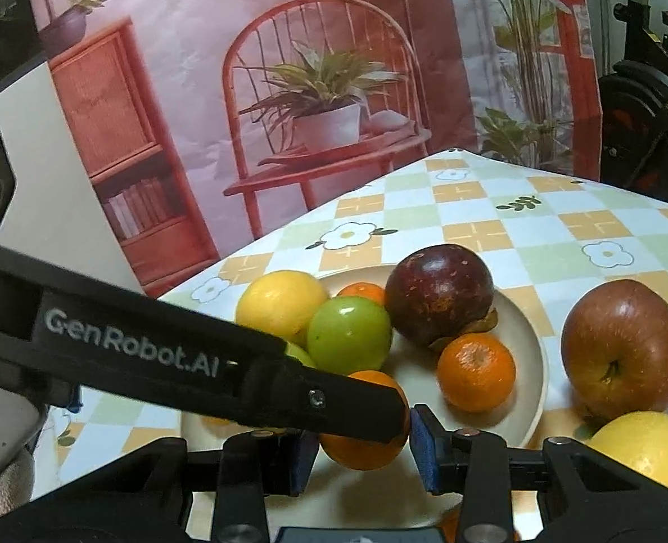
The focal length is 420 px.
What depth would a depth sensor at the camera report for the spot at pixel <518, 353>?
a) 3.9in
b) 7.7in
b

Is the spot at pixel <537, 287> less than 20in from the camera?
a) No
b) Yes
b

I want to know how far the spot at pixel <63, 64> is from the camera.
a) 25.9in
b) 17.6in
a

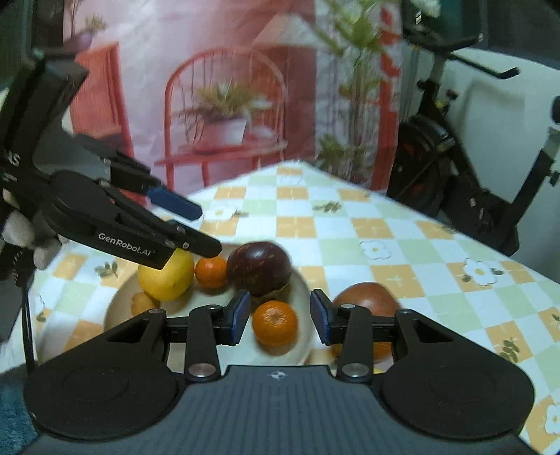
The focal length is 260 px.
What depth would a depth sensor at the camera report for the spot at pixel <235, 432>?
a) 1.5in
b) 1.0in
a

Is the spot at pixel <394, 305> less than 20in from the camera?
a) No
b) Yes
b

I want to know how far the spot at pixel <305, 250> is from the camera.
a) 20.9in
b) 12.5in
b

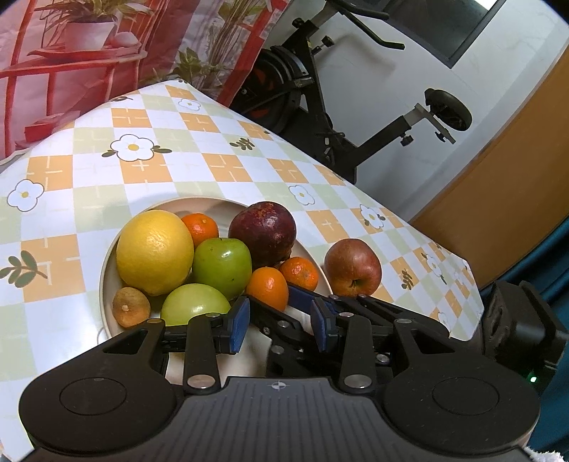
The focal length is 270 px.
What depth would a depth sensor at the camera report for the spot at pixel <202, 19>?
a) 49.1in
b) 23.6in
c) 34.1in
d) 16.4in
b

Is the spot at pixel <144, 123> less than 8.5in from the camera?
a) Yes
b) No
b

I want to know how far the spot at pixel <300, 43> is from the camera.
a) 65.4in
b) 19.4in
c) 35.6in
c

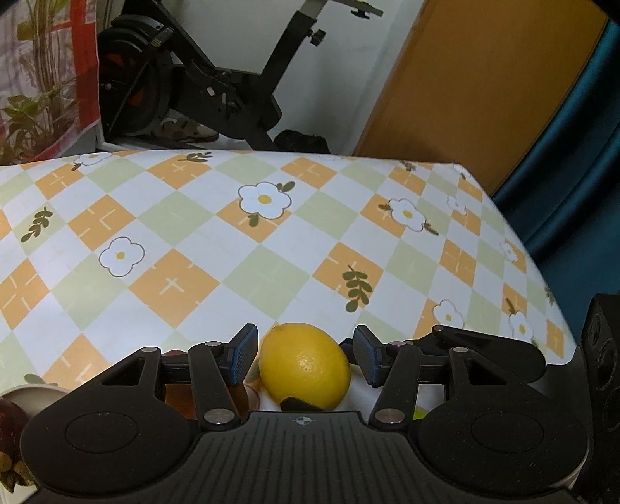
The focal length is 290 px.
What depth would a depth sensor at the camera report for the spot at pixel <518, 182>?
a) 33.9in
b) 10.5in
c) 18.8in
c

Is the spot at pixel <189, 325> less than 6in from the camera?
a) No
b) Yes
a

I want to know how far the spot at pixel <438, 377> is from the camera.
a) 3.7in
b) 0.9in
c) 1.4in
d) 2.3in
a

